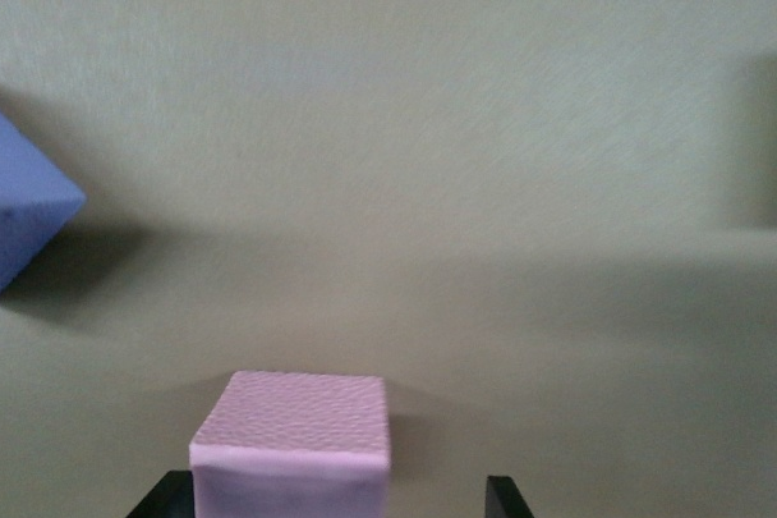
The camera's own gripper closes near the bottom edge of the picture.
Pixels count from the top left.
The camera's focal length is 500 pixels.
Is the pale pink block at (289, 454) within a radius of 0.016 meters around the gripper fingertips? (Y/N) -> N
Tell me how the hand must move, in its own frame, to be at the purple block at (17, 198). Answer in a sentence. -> The hand-frame displacement from the fingertips to the purple block at (17, 198) is 0.096 meters left, 0.097 meters up and 0.009 meters back.
